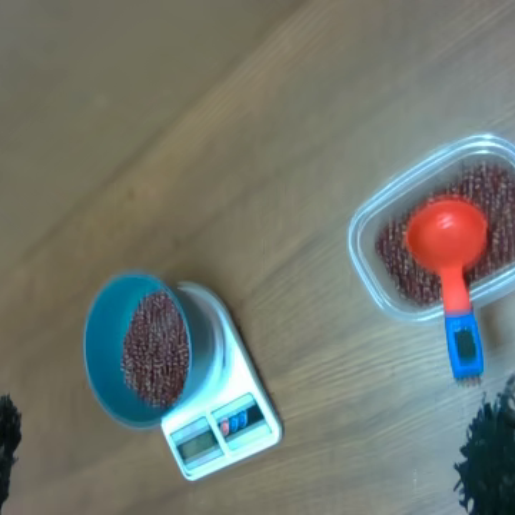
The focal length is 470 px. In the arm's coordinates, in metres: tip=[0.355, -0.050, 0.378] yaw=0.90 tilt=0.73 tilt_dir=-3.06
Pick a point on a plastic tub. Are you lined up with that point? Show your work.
Plastic tub: pixel (482, 148)
Where the gripper would land if it went straight down: (456, 330)
Offset right in the image ≈ 0.020 m
Offset up in the image ≈ 0.144 m
Image right, in the arm's axes = (cos(yaw), sin(yaw)) = (cos(0.90), sin(0.90)) = (0.622, 0.783)
Image up, in the arm's axes = (-sin(yaw), cos(yaw)) = (-0.783, 0.622)
Move = offset right * image right + offset up * image up = 0.020 * (0.622, 0.783) + 0.144 * (-0.783, 0.622) = (-0.100, 0.105) m
New position = tip + move = (0.355, -0.050) + (-0.100, 0.105) = (0.255, 0.055) m
Distance to move = sqrt((-0.100)^2 + 0.105^2) = 0.145 m
Lined up (within 0.02 m)? 0.145 >= 0.02, so no
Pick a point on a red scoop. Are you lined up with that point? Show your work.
Red scoop: pixel (447, 226)
Where the gripper would land if it went straight down: (456, 330)
Offset right in the image ≈ -0.010 m
Offset up in the image ≈ 0.084 m
Image right, in the arm's axes = (cos(yaw), sin(yaw)) = (cos(0.90), sin(0.90)) = (0.622, 0.783)
Image up, in the arm's axes = (-sin(yaw), cos(yaw)) = (-0.783, 0.622)
Move = offset right * image right + offset up * image up = -0.010 * (0.622, 0.783) + 0.084 * (-0.783, 0.622) = (-0.072, 0.044) m
New position = tip + move = (0.355, -0.050) + (-0.072, 0.044) = (0.283, -0.006) m
Distance to move = sqrt((-0.072)^2 + 0.044^2) = 0.084 m
Lined up (within 0.02 m)? 0.084 >= 0.02, so no
